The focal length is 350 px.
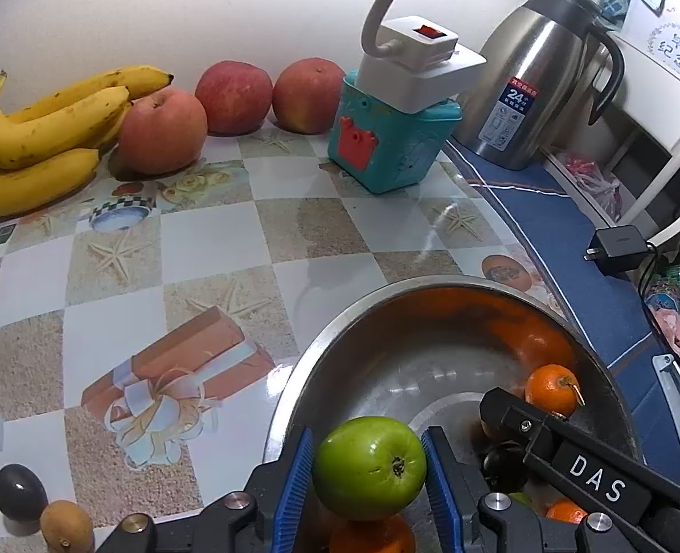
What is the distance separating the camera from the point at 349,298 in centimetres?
20.6

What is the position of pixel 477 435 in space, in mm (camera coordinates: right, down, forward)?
(77, 87, 170)

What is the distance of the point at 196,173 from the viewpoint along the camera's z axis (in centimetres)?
25.5

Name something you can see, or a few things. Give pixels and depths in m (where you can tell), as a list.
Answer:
- green apple [369,468]: 0.086 m
- dark fruit [19,492]
- steel bowl [299,358]

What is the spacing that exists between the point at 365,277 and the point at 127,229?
16.4 centimetres

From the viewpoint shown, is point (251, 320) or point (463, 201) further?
point (463, 201)

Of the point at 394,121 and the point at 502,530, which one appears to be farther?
the point at 394,121

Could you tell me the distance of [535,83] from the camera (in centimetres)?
31.9

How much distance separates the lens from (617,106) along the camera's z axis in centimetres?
36.7

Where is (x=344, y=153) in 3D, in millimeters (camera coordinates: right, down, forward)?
(3, -104, 280)

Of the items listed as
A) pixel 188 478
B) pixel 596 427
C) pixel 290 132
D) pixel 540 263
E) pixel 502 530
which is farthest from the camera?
pixel 290 132

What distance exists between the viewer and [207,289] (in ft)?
0.622

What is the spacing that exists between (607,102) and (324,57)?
13.65 inches

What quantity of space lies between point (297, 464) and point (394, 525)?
0.058 m

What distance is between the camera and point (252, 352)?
17.2 centimetres

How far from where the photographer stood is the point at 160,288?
18.4 centimetres

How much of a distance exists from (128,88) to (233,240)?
18.1 cm

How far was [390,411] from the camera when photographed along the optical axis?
168 millimetres
